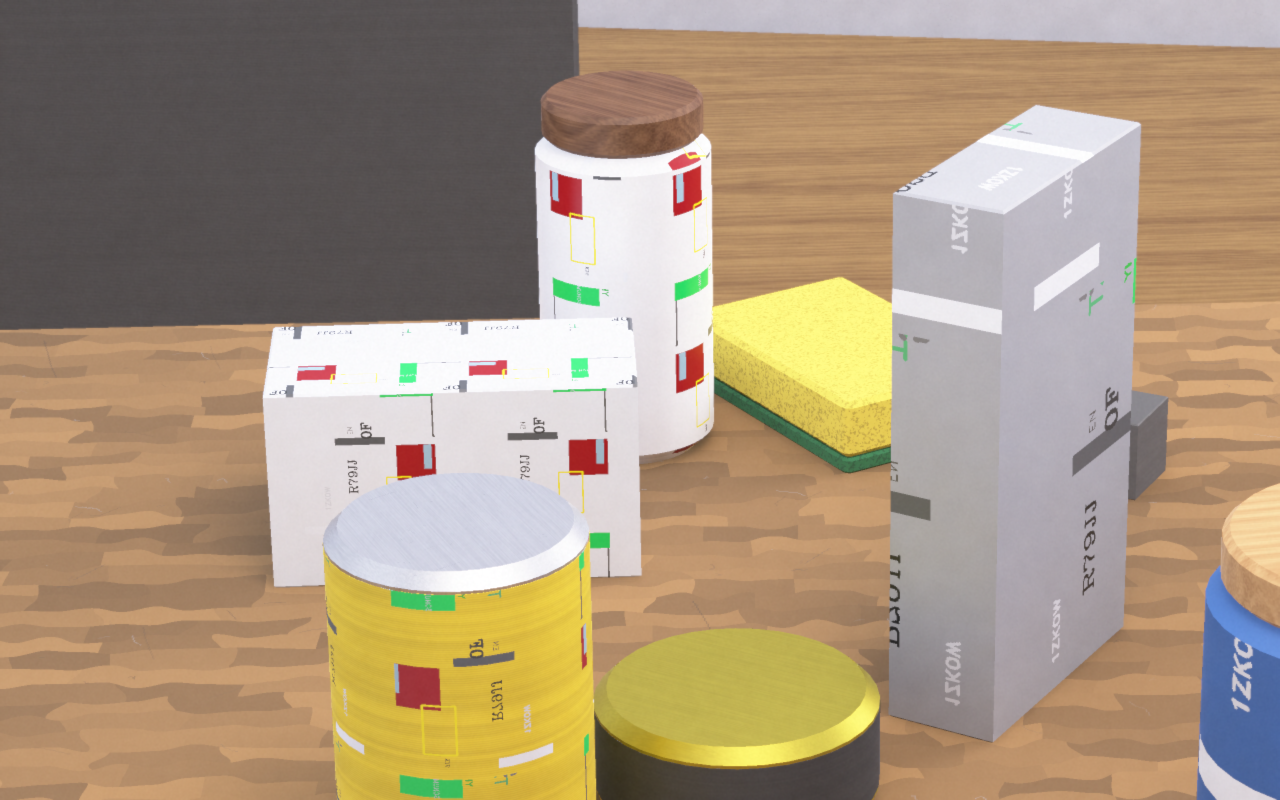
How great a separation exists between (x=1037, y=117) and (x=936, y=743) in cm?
19.5

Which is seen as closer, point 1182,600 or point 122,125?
point 1182,600

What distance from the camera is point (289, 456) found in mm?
1248

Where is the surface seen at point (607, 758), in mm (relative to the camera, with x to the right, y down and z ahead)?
(-10, 105, 1107)

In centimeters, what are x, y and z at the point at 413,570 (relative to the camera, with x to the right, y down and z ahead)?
(-6.1, 4.6, 102.1)

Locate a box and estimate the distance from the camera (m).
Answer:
(1010, 416), 1.120 m

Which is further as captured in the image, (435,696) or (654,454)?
(654,454)

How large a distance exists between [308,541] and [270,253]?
1428 mm

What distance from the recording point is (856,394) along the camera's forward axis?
4.403 feet

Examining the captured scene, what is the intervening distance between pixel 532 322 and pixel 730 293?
252.6 centimetres

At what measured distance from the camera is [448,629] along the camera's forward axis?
3.351 ft

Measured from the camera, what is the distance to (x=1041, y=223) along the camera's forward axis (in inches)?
43.79

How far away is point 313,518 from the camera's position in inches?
49.49

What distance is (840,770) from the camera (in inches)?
43.09

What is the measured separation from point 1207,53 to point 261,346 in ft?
10.459

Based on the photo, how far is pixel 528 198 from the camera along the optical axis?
8.725 ft

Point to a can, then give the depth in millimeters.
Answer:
[737, 721], 1097 millimeters

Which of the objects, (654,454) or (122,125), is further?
(122,125)

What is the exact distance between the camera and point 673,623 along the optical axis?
1.237 meters
